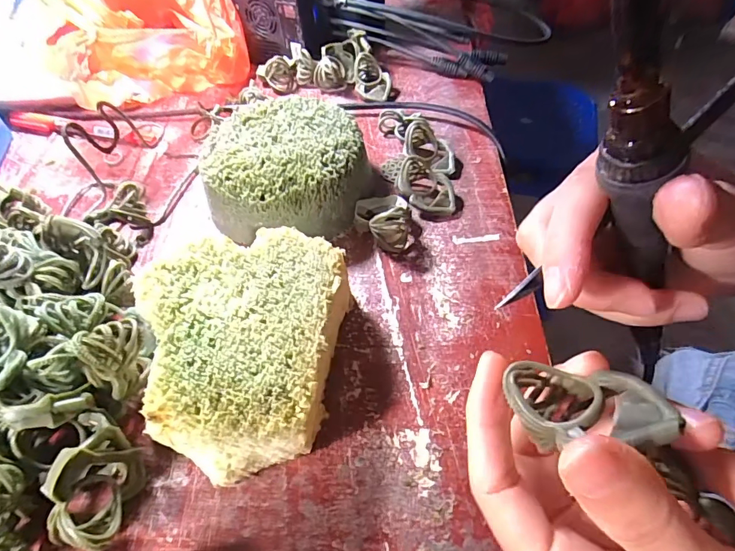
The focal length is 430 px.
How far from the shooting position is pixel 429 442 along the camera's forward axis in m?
0.194

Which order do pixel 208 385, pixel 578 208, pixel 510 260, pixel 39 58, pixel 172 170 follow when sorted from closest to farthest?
1. pixel 578 208
2. pixel 208 385
3. pixel 510 260
4. pixel 172 170
5. pixel 39 58

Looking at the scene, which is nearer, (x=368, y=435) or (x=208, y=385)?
(x=208, y=385)

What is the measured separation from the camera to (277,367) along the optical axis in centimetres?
17.6

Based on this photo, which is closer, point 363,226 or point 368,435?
point 368,435

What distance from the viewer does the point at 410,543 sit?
0.171 meters

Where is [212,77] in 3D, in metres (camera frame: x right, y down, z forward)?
(-0.132, -0.169, 0.362)

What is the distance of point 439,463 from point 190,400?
11.0 centimetres

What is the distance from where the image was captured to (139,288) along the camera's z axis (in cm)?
20.3

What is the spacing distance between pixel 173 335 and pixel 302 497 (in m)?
0.090

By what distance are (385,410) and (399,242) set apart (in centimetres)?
10.1

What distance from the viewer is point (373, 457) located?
192mm

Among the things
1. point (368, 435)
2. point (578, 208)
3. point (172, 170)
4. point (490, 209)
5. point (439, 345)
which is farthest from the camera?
point (172, 170)

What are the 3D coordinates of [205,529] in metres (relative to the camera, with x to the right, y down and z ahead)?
(-0.068, 0.107, 0.179)

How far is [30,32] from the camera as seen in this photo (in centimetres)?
36.4

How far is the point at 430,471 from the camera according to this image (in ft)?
0.612

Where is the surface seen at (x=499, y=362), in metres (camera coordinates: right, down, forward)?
(0.044, 0.029, 0.141)

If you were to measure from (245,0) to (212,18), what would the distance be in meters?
0.035

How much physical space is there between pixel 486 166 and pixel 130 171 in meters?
0.268

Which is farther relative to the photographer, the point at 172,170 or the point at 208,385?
the point at 172,170

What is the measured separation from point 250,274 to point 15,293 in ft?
0.429

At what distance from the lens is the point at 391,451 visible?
19.3cm

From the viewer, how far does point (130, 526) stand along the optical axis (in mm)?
181
